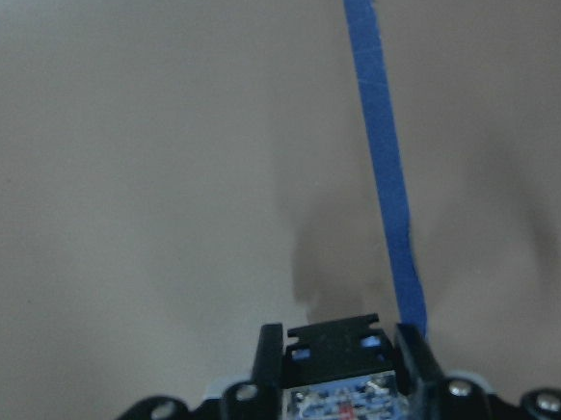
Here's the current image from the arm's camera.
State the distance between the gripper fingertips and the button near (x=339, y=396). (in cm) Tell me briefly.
Distance from the fingertips to the button near (x=339, y=396): 2.5 cm.
